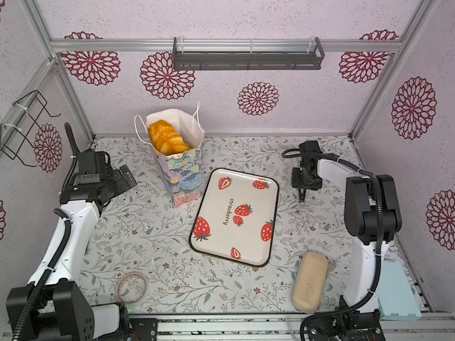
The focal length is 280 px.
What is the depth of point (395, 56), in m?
0.97
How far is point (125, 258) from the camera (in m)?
0.90
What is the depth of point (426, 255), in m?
0.88
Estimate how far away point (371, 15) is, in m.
0.89
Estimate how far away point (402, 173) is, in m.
0.99
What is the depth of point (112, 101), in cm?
114.4
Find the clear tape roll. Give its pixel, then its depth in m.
(133, 285), 0.843 m
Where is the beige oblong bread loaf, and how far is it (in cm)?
(312, 271), 83.8 cm
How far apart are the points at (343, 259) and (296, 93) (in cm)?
64.3
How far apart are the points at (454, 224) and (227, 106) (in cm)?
83.7
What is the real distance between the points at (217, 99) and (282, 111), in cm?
28.7
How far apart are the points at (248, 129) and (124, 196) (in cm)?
61.2
